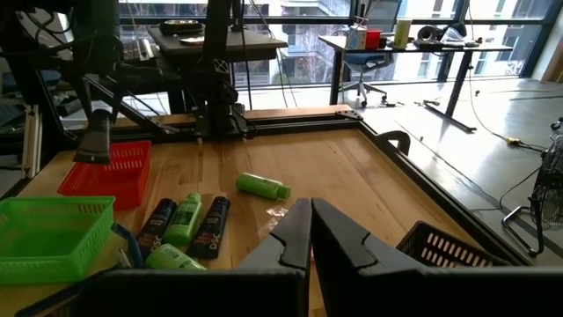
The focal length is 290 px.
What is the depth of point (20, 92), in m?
0.554
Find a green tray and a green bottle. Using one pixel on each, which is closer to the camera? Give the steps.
Green tray: at (55, 228), depth ≈ 41.8 cm
Green bottle: at (265, 187), depth ≈ 49.9 cm
Comparison: 41.8 < 49.9
Closer: green tray
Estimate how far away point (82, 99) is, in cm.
44.9
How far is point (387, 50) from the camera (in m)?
2.276
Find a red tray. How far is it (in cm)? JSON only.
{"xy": [116, 176], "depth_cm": 55.2}
